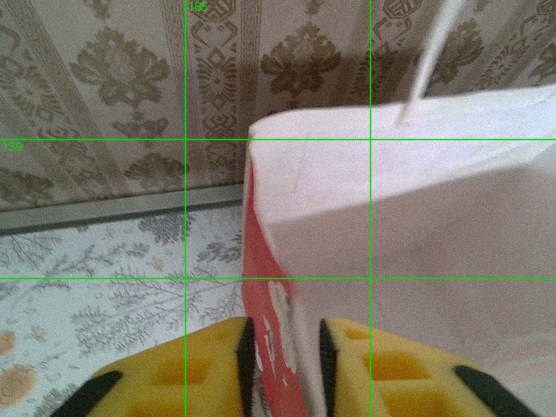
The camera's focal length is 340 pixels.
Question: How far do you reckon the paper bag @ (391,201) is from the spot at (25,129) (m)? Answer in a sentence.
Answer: That's roughly 0.305 meters.

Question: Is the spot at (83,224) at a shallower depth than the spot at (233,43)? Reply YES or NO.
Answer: NO

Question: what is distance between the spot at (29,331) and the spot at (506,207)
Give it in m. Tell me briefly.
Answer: roughly 0.426 meters

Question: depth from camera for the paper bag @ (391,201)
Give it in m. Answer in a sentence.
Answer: The camera is 0.230 meters from the paper bag @ (391,201).

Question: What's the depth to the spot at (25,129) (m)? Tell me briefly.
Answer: Somewhere near 0.286 meters.

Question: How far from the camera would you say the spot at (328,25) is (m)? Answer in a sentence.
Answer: The camera is 0.258 meters from the spot at (328,25).

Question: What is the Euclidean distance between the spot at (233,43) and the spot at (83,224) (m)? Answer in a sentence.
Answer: They're about 0.251 meters apart.

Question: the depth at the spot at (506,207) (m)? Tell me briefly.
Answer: Depth: 0.263 meters.

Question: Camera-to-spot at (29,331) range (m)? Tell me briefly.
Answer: 0.308 meters.

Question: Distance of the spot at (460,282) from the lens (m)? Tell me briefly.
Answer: Looks like 0.314 meters.

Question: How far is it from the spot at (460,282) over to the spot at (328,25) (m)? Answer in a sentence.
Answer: It comes to 0.254 meters.

